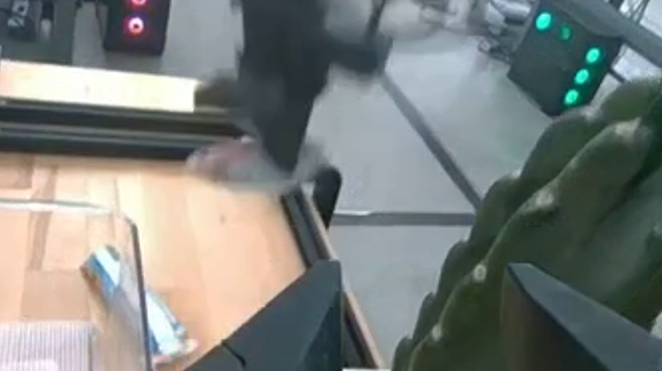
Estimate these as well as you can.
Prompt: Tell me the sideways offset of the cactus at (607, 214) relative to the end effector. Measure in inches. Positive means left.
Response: -2.1

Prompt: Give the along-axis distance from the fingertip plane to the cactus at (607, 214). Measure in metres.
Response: 0.058

